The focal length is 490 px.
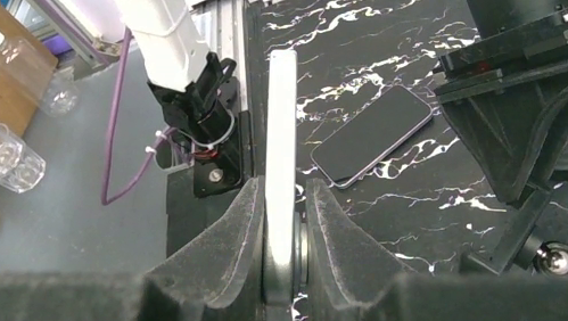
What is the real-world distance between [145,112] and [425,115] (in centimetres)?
44.5

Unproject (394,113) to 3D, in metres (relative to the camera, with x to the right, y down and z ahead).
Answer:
(0.135, -0.058, 0.596)

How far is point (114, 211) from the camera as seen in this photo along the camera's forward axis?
2.286 ft

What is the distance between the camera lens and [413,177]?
0.550 metres

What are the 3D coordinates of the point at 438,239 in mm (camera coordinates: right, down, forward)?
(157, 79, 502)

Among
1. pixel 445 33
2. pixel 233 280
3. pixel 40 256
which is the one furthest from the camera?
pixel 40 256

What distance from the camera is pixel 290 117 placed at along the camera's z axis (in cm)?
12.6

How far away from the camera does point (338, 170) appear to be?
0.586m

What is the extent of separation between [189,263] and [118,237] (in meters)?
0.624

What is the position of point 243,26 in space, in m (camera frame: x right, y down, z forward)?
(-0.069, -0.227, 0.822)

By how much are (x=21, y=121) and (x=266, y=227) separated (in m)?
0.889

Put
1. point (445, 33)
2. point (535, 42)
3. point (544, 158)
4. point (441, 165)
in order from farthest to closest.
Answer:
point (445, 33) → point (441, 165) → point (544, 158) → point (535, 42)

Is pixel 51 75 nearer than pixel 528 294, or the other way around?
pixel 528 294

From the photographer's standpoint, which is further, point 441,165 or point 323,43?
point 323,43

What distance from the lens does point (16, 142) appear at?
0.769 meters

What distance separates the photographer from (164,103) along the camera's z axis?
0.595 metres

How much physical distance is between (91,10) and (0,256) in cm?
44.5

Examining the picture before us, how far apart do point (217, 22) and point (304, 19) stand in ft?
0.577

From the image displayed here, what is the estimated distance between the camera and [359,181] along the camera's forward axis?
0.573m

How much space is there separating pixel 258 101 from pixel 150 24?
25.0 cm

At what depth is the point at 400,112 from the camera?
0.593m

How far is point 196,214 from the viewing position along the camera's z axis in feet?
2.091

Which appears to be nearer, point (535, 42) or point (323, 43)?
point (535, 42)
